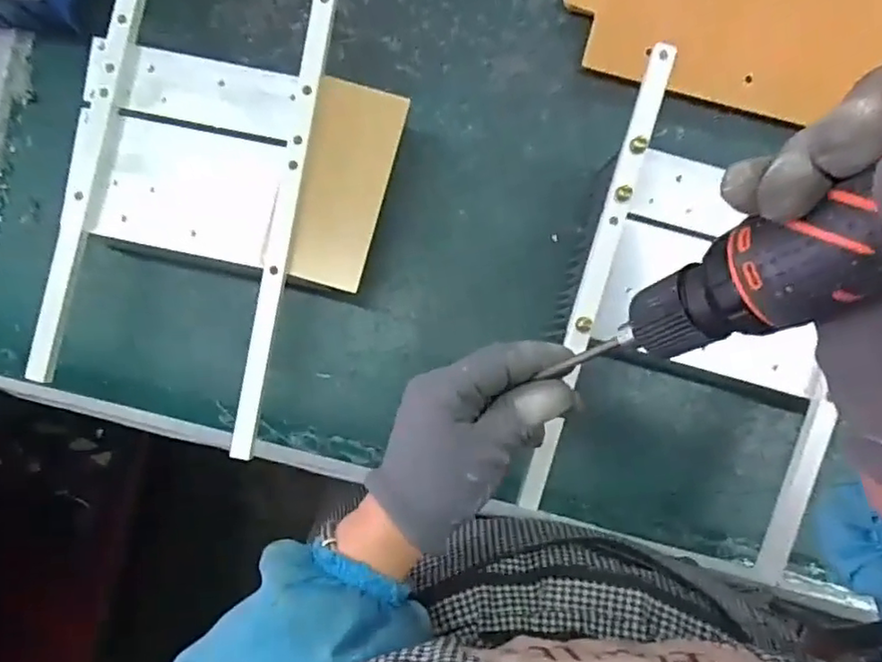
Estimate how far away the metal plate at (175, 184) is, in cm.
39.0
